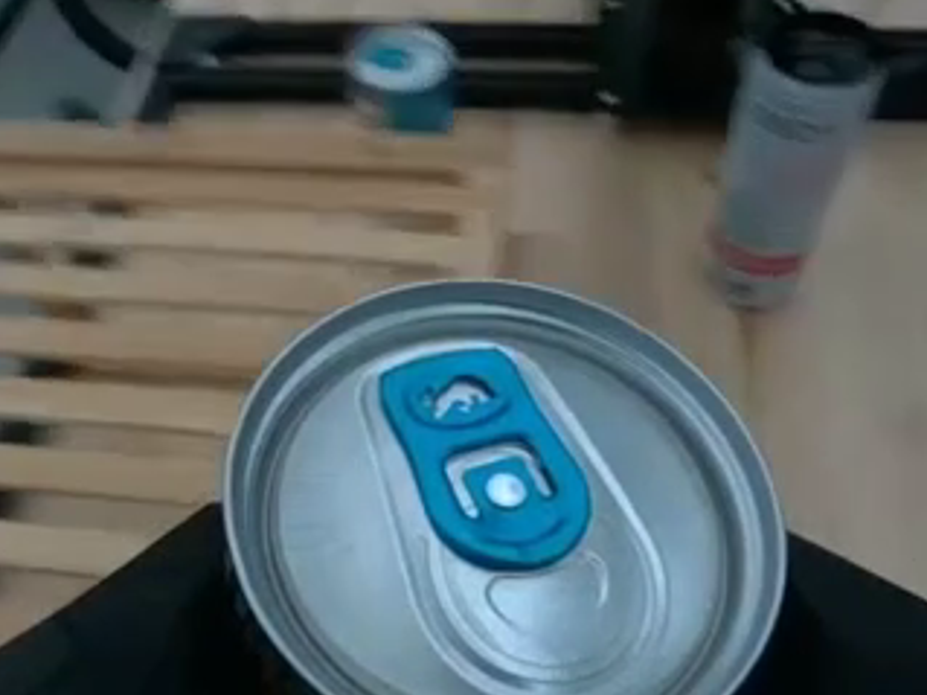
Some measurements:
need width of the white canned beverage at (x=812, y=82)
Roughly is fine. Tell me briefly.
Something like 5 cm.

Whats the length of the white canned beverage at (x=812, y=82)
Roughly is fine. Tell me briefly.
16 cm or so.

Identify the one closer to the camera: the white canned beverage at (x=812, y=82) or the can at (x=501, y=498). Tell me briefly.
It looks like the can is nearer.

